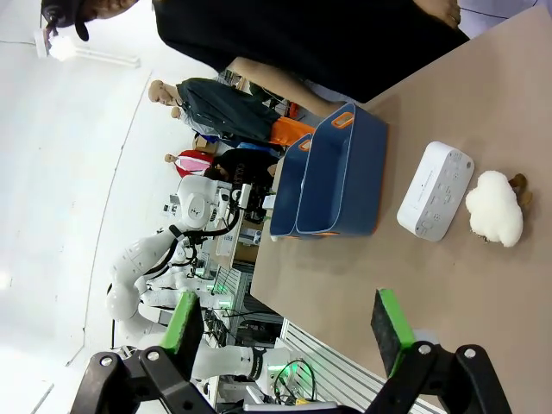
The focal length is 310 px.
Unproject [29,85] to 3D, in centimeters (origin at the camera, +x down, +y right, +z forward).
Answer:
(-224.8, -437.0, 392.5)

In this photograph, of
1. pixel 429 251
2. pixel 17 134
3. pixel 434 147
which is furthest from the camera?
pixel 17 134

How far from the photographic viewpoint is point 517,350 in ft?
0.845

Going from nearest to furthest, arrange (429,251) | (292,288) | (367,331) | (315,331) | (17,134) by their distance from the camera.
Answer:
(429,251) → (367,331) → (315,331) → (292,288) → (17,134)

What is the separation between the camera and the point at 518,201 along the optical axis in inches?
12.12

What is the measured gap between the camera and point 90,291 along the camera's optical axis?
4.442m

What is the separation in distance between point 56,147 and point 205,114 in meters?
3.876

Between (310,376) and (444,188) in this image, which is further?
(310,376)

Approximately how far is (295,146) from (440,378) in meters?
0.860

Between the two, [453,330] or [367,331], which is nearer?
[453,330]

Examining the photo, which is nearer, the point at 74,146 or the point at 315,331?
the point at 315,331

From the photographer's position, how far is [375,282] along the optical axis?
554 mm

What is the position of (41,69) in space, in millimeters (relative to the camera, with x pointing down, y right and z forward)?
(-2575, -4219, 4016)

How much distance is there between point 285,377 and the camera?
104.8 centimetres

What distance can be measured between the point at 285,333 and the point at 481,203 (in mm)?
1033

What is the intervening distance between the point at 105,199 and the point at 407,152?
16.909ft

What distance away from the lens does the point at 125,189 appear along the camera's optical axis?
4.870m

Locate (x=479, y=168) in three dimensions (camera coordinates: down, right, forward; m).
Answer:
(-0.064, 0.294, 0.385)

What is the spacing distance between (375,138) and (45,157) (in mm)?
5419

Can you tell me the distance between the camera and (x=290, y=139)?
2196mm

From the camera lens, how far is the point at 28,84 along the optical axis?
153.67 inches

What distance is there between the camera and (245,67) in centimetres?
78.2

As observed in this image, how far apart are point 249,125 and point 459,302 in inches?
74.24
